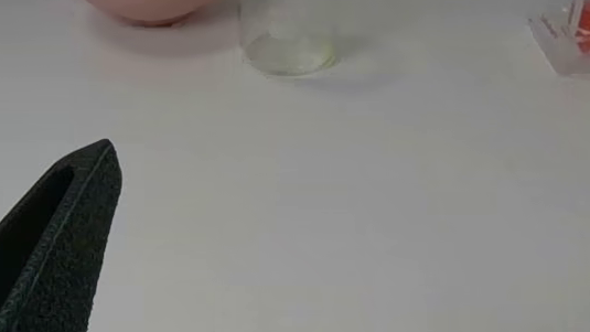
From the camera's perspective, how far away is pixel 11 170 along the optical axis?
1.488 feet

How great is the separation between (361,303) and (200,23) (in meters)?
0.32

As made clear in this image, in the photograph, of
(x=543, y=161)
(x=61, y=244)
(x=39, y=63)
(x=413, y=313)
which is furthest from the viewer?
(x=39, y=63)

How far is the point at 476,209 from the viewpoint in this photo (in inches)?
16.47

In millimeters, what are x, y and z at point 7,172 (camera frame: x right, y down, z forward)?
(-176, 4, 452)

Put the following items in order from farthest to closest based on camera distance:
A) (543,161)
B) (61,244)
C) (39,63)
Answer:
1. (39,63)
2. (543,161)
3. (61,244)

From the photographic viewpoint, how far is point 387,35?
0.57m

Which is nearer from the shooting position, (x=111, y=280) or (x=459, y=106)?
(x=111, y=280)

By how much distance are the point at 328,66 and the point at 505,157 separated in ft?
0.51

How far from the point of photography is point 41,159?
46.0 centimetres

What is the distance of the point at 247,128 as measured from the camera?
48.1cm

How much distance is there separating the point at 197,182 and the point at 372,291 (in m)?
0.13

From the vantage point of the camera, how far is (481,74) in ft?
1.73

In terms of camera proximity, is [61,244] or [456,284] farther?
[456,284]

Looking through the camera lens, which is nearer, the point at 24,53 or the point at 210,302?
the point at 210,302

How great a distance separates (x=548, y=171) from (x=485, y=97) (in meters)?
0.09

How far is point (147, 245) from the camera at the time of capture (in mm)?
402

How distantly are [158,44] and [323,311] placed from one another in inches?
11.52

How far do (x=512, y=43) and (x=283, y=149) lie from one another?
221 mm

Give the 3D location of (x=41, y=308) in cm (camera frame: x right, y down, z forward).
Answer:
(-3.1, 1.8, 9.0)

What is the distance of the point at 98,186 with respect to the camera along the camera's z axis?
11.3cm

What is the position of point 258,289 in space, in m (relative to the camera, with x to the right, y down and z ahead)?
(-0.018, 0.065, 0.375)

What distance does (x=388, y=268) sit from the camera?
383mm
